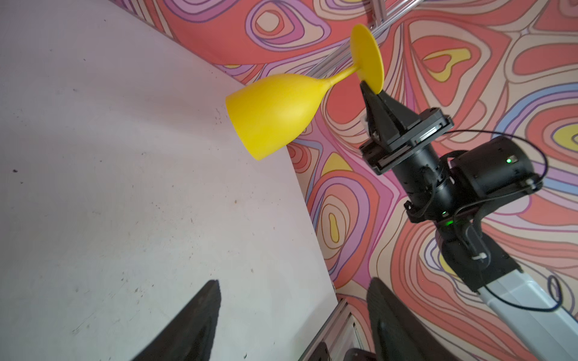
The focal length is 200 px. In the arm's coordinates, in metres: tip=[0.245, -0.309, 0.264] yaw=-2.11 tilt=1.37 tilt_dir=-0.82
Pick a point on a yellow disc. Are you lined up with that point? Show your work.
Yellow disc: at (366, 55)
Spot straight below the gripper: (83, 345)
Error right in the image ≈ 0.028 m
Error up in the image ≈ 0.220 m
Image right, in the arm's axes = (cos(yaw), sin(yaw)) = (cos(-2.11), sin(-2.11)) = (-0.513, -0.858)
Image up, in the arm's axes = (-sin(yaw), cos(yaw)) = (0.858, -0.513)
Move = error right × image right + error up × image up = 0.028 × (-0.513, -0.858) + 0.220 × (0.858, -0.513) = (0.174, -0.137) m
Target = tip + move = (0.245, -0.309) + (0.174, -0.137) = (0.419, -0.446) m
Length of the move = √(0.174² + (-0.137)²) = 0.221 m
Lined up (within 0.02 m)? 0.221 ≥ 0.02, so no
